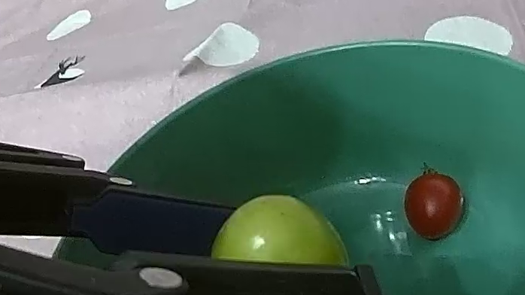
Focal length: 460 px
Question: If x were measured leftward from the right edge, which of the red tomato near (432,198) and the image centre would have the higher x, the object or the centre?
Answer: The centre

Question: For a viewer looking at a mirror reflection of this photo, which item sits on the left-hand side, the green fruit near (273,229) or the red tomato near (432,198)?
Answer: The red tomato

